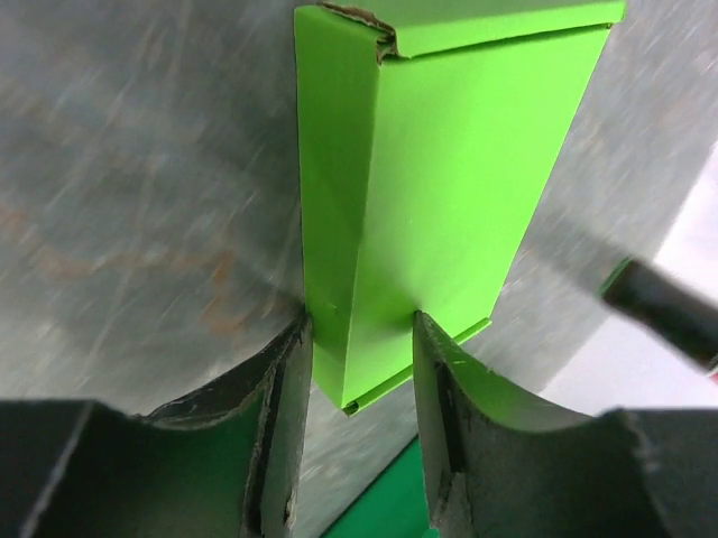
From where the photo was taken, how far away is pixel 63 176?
0.077 meters

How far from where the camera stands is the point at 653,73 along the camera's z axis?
0.744 ft

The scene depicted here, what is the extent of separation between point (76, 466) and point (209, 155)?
71mm

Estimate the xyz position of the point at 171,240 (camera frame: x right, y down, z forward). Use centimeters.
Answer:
(-4.4, -0.7, 9.9)

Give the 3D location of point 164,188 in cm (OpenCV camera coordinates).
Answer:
(-4.2, -1.7, 9.1)

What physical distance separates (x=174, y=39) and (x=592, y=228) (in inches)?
12.73

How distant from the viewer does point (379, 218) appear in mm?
104

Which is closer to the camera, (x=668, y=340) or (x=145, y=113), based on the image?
(x=145, y=113)

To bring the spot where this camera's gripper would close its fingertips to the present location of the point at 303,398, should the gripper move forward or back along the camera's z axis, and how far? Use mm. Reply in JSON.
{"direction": "back", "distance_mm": 22}

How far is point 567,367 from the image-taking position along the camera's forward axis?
0.699 meters

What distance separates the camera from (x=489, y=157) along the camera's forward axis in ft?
0.406

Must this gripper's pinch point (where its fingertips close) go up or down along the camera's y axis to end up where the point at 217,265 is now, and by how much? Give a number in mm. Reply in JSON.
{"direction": "up", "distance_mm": 21}

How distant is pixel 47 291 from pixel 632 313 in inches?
20.17

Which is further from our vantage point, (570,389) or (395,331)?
(570,389)

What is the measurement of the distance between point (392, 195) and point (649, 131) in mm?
257

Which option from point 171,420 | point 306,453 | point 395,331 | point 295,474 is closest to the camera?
point 171,420

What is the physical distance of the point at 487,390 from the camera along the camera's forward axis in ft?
0.280

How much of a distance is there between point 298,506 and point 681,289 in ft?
1.449

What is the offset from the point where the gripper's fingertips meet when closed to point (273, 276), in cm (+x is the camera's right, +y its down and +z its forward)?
(-2.4, -1.8, -2.2)

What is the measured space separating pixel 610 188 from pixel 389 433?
22.2 centimetres

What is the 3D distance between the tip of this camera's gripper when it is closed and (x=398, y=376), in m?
0.034

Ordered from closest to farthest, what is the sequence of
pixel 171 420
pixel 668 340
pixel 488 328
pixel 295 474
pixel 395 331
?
pixel 171 420, pixel 295 474, pixel 395 331, pixel 488 328, pixel 668 340

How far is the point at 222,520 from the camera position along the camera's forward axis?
0.211 ft

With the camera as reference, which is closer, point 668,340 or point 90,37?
point 90,37

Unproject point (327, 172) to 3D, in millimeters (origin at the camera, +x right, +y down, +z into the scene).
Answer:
(-9, -23, 102)

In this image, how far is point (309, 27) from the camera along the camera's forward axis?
0.281 ft

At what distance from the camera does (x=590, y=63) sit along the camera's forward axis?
0.432ft
